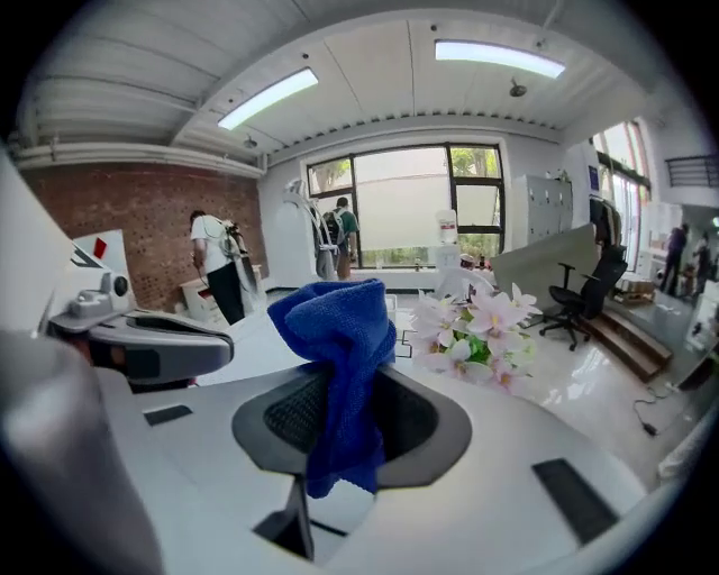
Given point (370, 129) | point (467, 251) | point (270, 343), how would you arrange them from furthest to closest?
point (467, 251), point (370, 129), point (270, 343)

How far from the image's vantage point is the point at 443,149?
2.266 meters

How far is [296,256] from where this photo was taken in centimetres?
343.1

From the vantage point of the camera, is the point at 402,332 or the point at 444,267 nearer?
the point at 402,332

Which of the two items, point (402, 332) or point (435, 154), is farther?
point (435, 154)

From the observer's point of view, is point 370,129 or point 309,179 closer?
point 370,129

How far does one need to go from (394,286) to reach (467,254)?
146.9 cm

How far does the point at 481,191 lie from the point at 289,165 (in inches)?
140.06

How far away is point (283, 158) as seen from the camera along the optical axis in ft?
8.756

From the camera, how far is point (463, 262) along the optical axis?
8.010 feet

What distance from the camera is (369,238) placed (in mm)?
3121

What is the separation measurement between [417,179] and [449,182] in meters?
0.556

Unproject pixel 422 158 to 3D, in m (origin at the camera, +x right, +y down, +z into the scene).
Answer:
(1.110, -2.151, 2.429)

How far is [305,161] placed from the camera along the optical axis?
2749mm

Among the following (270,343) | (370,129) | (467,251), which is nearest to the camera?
(270,343)

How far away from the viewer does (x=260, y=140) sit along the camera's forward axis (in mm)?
2127

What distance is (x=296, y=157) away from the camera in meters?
2.717

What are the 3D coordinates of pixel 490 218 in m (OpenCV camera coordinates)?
(2.277, -1.133, 2.392)

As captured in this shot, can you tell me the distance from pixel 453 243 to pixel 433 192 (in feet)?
3.563

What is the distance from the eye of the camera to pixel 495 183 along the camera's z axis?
84.12 inches

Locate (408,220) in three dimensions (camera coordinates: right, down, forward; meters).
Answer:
(0.894, -1.133, 2.865)

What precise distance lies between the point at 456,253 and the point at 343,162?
2.547 meters

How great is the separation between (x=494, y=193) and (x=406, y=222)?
166.4 cm
